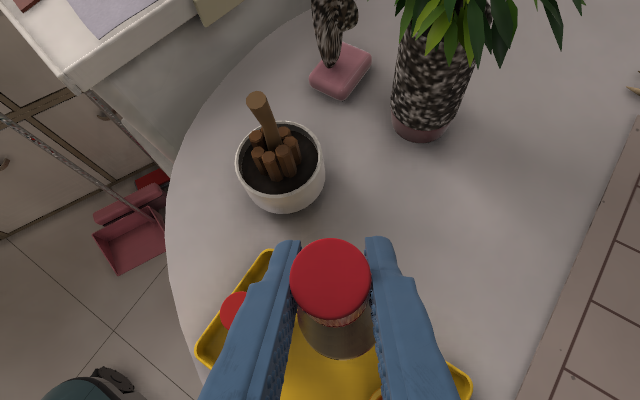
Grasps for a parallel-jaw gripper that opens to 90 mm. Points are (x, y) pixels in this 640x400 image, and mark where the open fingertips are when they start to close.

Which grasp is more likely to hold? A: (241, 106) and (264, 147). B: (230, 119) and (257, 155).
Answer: A

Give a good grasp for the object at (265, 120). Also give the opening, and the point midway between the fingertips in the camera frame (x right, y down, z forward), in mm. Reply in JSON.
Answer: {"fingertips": [[244, 130], [285, 115]], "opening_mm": 39, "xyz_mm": [-50, -70, 340]}

